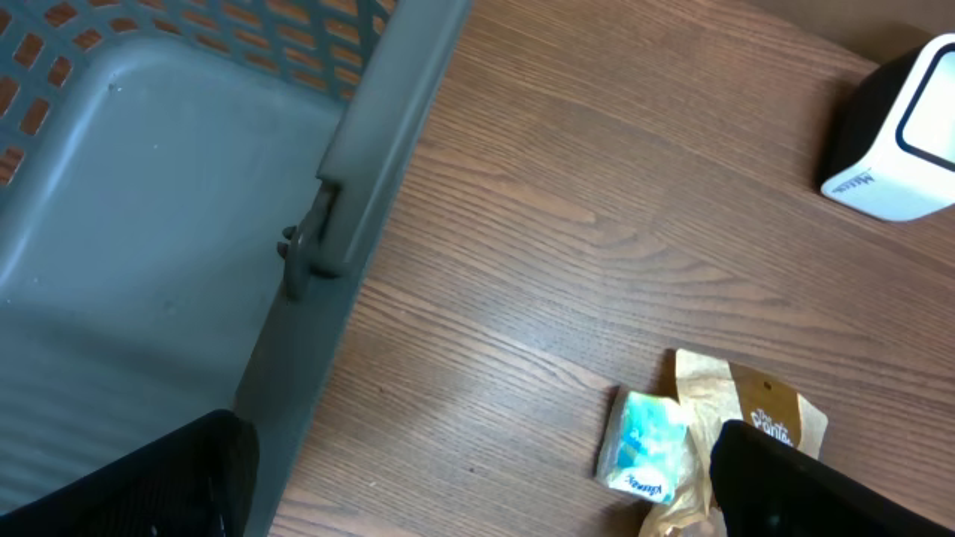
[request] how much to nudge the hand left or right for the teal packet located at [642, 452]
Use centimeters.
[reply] About 11.8 cm to the right.
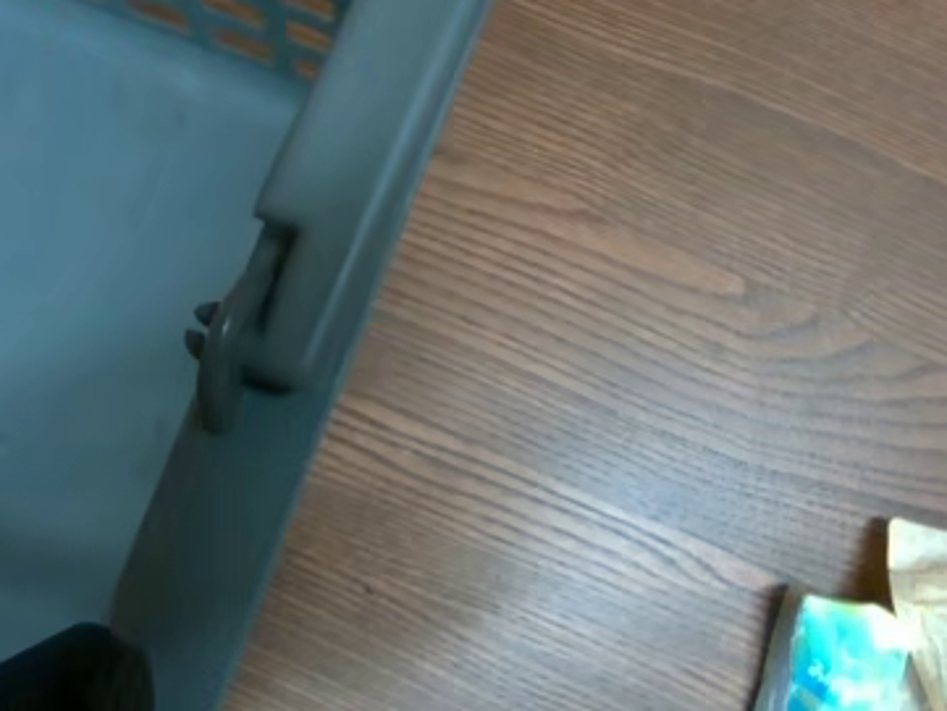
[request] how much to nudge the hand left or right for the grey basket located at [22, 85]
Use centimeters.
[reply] About 21.4 cm to the left.
